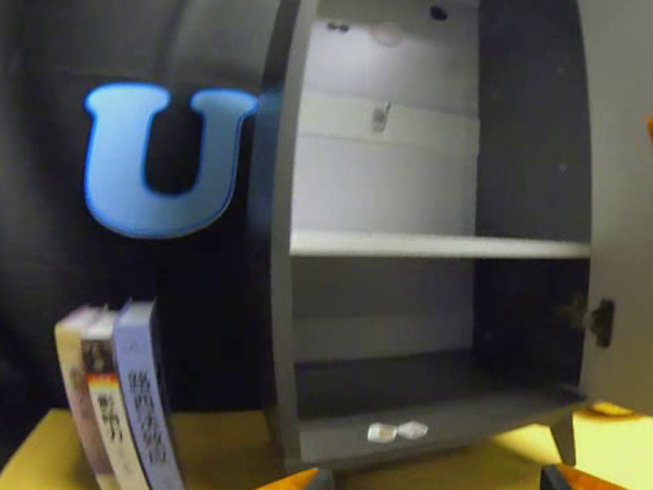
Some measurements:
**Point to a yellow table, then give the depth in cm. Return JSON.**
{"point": [507, 487], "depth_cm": 44.3}

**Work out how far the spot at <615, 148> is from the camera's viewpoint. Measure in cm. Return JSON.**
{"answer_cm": 40.4}

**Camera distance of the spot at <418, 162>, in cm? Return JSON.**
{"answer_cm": 69.0}

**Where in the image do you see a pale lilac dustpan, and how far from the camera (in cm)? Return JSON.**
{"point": null, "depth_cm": null}

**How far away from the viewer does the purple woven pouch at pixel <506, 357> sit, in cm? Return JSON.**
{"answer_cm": null}

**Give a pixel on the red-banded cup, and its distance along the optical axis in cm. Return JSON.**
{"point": null, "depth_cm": null}

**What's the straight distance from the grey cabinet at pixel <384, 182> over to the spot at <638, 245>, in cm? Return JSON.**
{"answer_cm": 40.2}

